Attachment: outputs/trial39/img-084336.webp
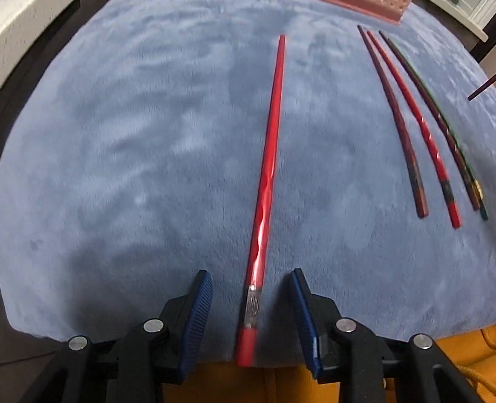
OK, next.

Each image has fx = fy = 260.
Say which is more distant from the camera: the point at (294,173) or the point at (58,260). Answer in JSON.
{"answer": "point at (294,173)"}
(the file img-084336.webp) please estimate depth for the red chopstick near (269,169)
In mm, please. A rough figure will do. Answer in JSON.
{"answer_mm": 144}
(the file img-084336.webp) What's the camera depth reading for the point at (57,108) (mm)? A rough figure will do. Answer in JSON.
{"answer_mm": 135}
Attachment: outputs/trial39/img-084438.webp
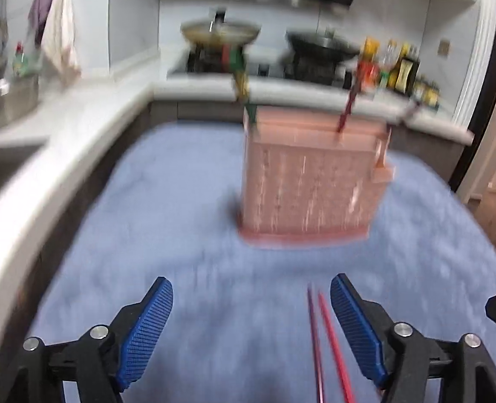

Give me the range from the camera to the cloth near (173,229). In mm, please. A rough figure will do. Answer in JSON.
{"answer_mm": 329}
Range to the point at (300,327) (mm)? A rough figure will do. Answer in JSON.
{"answer_mm": 236}
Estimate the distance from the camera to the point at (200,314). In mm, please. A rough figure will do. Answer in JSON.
{"answer_mm": 238}
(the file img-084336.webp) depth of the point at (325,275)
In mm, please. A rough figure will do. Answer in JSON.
{"answer_mm": 127}
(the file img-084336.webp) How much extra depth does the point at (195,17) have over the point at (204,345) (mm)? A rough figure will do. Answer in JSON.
{"answer_mm": 81}
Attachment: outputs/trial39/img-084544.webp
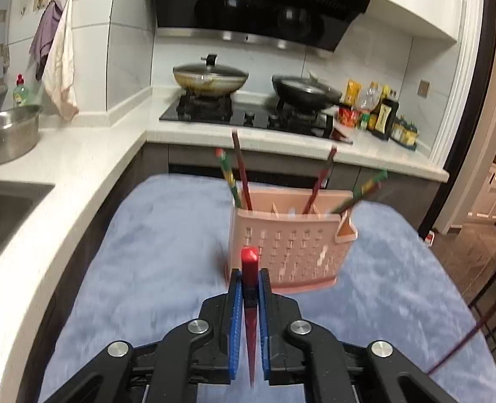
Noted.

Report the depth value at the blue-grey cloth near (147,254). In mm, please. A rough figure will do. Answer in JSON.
{"answer_mm": 417}
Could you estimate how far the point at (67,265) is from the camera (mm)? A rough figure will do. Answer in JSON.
{"answer_mm": 365}
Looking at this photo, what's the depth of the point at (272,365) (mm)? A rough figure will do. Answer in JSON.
{"answer_mm": 60}
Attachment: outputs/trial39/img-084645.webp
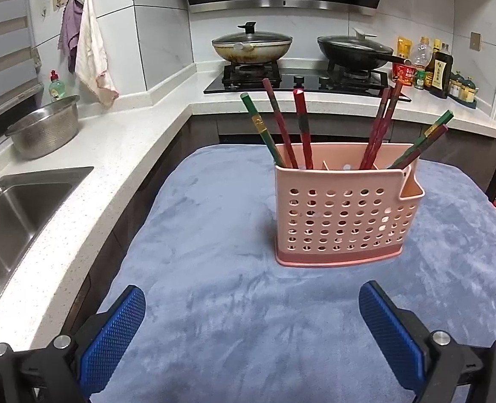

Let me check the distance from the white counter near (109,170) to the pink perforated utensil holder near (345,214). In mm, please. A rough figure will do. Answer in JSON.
{"answer_mm": 441}
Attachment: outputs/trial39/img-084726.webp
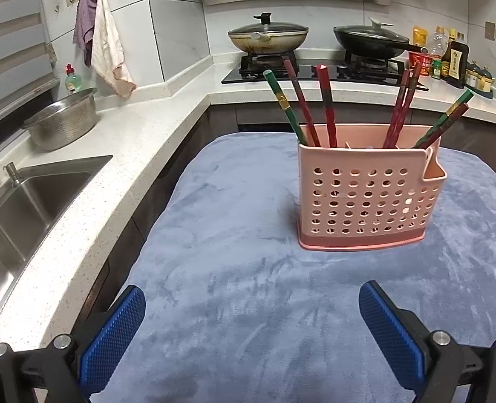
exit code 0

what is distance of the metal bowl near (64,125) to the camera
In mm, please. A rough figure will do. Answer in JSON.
{"answer_mm": 587}
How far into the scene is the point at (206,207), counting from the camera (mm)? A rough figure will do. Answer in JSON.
{"answer_mm": 417}
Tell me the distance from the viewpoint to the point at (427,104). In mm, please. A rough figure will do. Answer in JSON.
{"answer_mm": 673}
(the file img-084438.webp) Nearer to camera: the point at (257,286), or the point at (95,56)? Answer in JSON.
{"answer": "point at (257,286)"}
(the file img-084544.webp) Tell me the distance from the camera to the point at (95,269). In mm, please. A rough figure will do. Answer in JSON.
{"answer_mm": 377}
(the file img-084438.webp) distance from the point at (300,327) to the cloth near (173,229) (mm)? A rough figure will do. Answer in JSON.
{"answer_mm": 197}
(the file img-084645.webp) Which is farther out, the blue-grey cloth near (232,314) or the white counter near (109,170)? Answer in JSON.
{"answer": "white counter"}
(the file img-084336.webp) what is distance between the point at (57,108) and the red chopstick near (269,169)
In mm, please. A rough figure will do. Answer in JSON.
{"answer_mm": 148}
